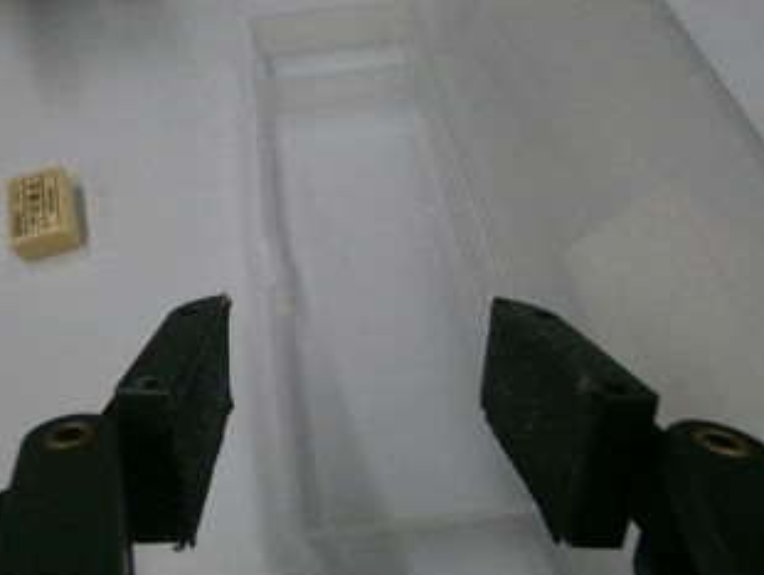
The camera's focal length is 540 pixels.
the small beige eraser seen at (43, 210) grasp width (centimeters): 2.4
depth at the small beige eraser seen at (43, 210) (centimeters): 19.9
